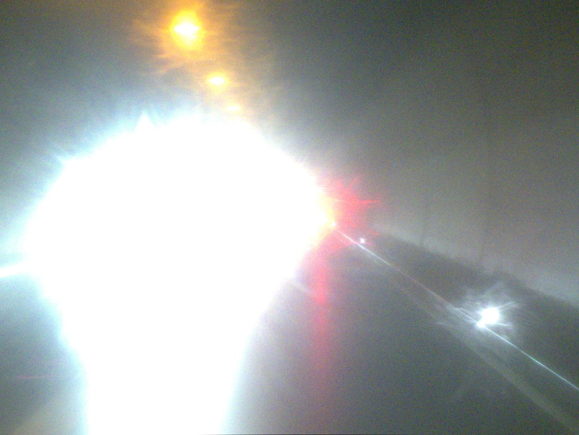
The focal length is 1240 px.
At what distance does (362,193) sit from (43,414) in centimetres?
2092

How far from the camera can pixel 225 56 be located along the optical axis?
30.2 metres

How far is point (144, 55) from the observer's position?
30889mm

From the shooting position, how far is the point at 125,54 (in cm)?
3095

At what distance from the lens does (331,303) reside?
28996 mm

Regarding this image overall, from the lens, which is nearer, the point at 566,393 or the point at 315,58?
the point at 566,393

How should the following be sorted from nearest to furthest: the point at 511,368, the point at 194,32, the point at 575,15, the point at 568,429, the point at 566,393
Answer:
the point at 568,429, the point at 566,393, the point at 511,368, the point at 575,15, the point at 194,32

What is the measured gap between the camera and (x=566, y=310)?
1534 centimetres

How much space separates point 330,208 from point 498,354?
17372 mm

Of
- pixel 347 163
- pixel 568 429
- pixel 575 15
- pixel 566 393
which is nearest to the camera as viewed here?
pixel 568 429

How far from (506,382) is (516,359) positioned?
4.34ft

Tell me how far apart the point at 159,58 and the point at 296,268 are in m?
6.46

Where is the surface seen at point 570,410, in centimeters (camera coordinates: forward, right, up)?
(919, 208, -142)

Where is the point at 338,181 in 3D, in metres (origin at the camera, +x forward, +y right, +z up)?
(29.04, 1.16, 0.84)

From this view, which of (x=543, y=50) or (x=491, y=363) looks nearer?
(x=491, y=363)

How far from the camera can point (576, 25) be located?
15.3 m

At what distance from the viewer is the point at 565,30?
15.9 meters

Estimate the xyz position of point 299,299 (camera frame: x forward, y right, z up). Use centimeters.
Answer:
(2912, 22, -192)

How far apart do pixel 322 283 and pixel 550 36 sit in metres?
13.4

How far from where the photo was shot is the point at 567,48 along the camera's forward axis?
16.2 metres

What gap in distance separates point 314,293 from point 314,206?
80.7 inches

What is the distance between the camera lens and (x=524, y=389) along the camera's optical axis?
10.3 metres

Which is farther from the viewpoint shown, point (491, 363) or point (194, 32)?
point (194, 32)
